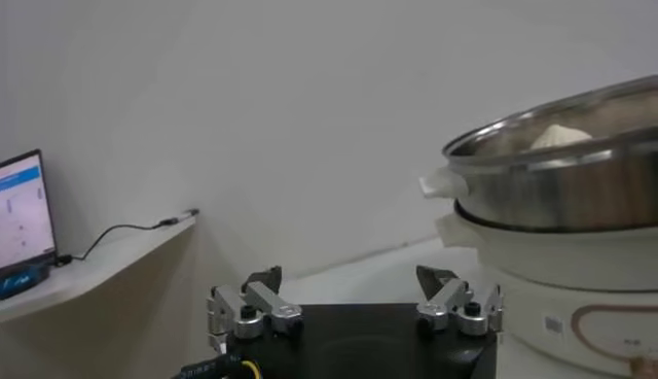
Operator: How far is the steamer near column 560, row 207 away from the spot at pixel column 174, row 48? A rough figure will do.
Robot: 28 inches
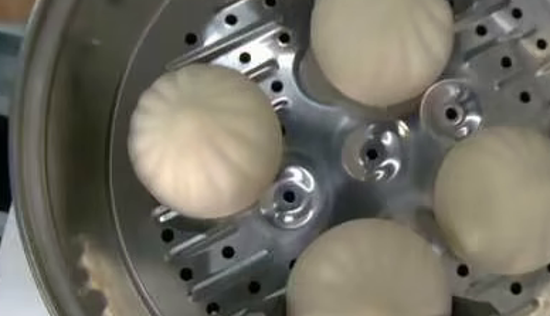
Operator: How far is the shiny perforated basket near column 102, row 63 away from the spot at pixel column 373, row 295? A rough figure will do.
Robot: 7 inches
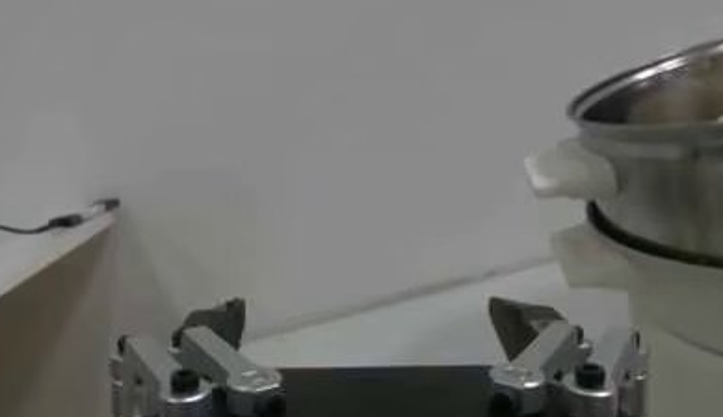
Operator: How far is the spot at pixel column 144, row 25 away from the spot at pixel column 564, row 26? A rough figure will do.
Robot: 19 inches
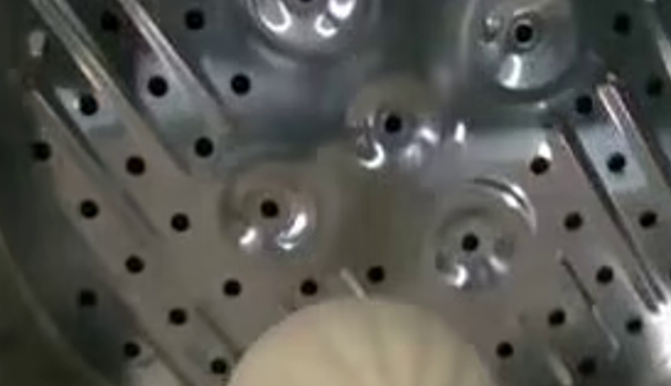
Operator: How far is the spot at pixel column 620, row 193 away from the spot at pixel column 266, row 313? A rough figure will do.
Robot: 5 inches
